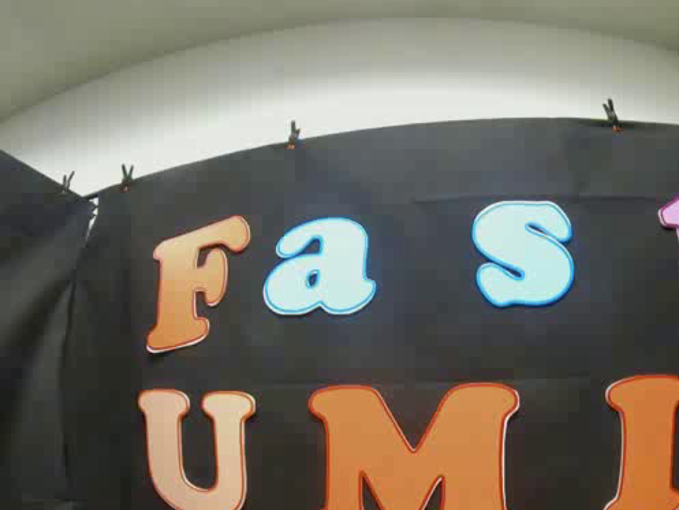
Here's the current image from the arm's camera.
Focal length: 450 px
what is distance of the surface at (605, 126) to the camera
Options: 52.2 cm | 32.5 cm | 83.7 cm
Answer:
83.7 cm
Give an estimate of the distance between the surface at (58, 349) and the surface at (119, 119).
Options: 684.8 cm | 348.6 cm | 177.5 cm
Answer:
177.5 cm
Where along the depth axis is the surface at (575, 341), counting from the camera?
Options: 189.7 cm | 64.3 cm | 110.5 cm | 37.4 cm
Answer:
64.3 cm
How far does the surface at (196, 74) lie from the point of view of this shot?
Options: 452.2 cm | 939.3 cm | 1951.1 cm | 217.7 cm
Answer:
217.7 cm
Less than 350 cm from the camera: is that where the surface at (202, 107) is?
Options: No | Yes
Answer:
Yes
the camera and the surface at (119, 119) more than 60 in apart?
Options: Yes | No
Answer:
Yes
